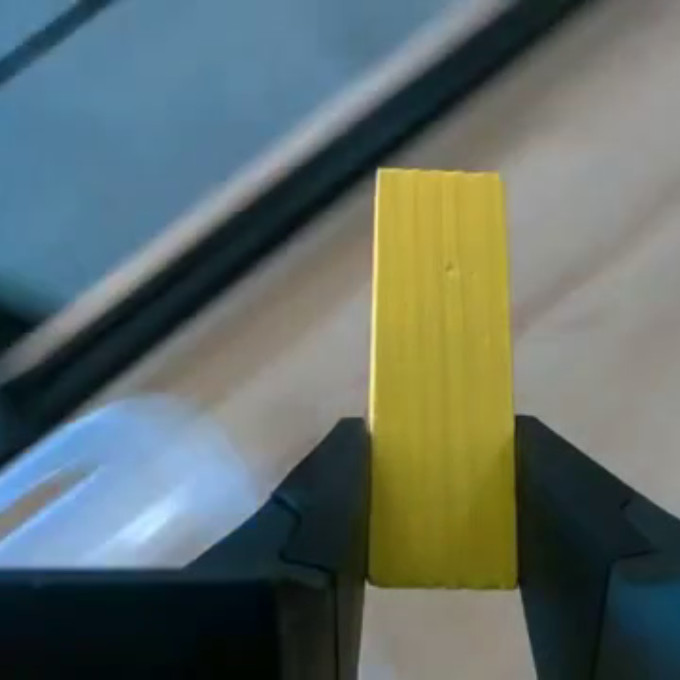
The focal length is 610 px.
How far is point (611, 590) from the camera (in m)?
0.06
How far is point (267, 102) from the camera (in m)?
1.41
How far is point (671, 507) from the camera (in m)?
0.22
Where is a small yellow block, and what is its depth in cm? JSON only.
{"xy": [442, 501], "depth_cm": 9.0}
